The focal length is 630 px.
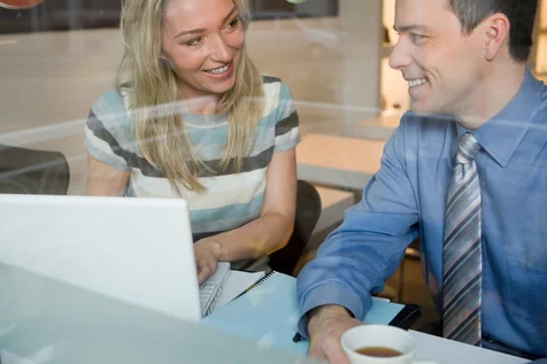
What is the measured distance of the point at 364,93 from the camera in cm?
305

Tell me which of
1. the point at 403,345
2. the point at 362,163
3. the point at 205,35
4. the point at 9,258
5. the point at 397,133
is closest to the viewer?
the point at 403,345

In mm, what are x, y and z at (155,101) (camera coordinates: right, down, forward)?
(-260, -177, 1395)

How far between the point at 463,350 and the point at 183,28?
2.86ft

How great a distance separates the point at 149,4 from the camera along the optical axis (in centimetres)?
132

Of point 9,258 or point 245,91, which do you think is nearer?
point 9,258

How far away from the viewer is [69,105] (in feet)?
6.80

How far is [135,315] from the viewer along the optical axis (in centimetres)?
84

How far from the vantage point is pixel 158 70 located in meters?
1.37

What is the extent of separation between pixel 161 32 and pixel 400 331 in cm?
91

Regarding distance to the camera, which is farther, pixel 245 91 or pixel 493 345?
pixel 245 91

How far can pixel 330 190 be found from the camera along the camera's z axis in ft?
7.05

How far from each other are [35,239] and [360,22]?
2.57m

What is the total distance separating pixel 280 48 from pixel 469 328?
71.4 inches

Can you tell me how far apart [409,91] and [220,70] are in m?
0.51

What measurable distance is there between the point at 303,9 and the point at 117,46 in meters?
0.97

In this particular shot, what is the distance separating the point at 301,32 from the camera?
2832 mm

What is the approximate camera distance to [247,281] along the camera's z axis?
1.03 metres

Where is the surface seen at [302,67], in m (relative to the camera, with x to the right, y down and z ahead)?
(0.14, -0.55, 3.01)

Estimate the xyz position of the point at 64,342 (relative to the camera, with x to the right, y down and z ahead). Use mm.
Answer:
(-269, 207, 817)

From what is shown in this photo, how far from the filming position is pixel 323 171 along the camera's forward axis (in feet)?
7.28

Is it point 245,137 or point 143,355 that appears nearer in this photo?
point 143,355

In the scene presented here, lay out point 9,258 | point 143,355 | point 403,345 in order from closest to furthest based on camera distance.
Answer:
point 403,345 < point 143,355 < point 9,258
